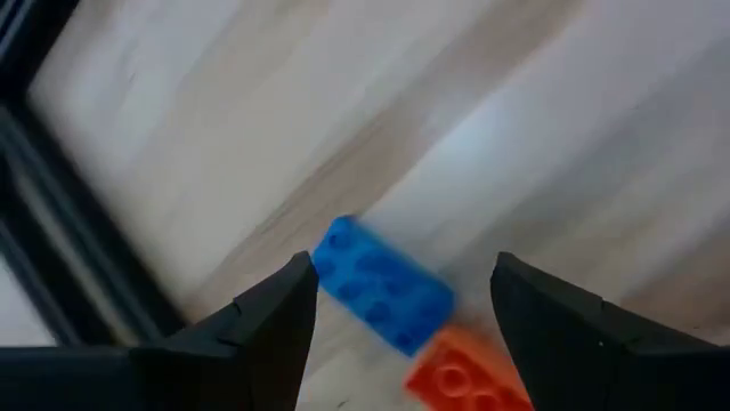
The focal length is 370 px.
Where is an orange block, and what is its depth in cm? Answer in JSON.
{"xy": [462, 378], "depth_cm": 14.9}
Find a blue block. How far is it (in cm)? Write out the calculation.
Pixel: (373, 279)
Opposite edges: (321, 243), (437, 328)
Apparent size = sqrt((437 - 321)**2 + (328 - 243)**2) = 144 px
Actual size ~ 6.0 cm
Depth = focal length * actual size / apparent size = 370 * 6.0 / 144 = 15.4 cm
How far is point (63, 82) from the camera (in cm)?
23.7
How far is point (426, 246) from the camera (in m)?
0.17
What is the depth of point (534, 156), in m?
0.15
